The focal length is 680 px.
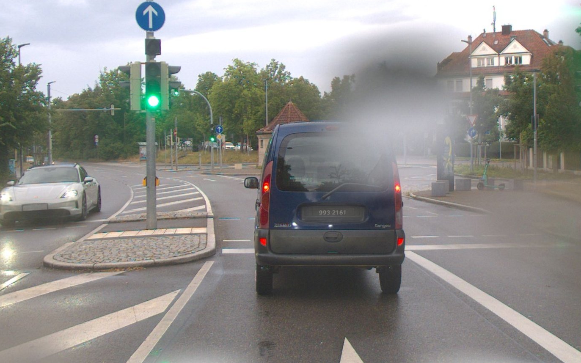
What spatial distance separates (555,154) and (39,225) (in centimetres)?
3725

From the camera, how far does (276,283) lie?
7581mm

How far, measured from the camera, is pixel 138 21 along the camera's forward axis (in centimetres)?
1357

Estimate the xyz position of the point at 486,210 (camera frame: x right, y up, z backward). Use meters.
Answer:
(5.10, -0.71, -17.60)

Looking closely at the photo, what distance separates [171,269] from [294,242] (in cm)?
279

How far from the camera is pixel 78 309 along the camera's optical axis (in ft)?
23.5

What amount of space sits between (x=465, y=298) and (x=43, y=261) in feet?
21.2

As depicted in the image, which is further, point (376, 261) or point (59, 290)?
point (59, 290)

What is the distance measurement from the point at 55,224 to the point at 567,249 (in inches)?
460

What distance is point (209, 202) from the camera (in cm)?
2182

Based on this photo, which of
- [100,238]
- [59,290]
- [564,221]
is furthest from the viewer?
[564,221]

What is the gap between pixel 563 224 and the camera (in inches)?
553

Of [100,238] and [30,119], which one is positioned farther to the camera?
[30,119]

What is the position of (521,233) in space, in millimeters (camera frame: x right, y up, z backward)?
(4447, -958, -12989)

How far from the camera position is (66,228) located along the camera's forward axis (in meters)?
15.8

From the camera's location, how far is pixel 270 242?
703cm

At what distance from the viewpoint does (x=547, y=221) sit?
48.1ft

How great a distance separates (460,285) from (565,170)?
1571 inches

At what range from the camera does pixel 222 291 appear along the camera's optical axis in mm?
7646

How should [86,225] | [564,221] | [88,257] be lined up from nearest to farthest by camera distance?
[88,257] < [564,221] < [86,225]

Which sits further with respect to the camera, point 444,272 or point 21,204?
point 21,204

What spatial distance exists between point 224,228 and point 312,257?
7.23 metres

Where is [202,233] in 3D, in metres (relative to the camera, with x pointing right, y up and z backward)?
(-1.64, -0.92, -12.96)
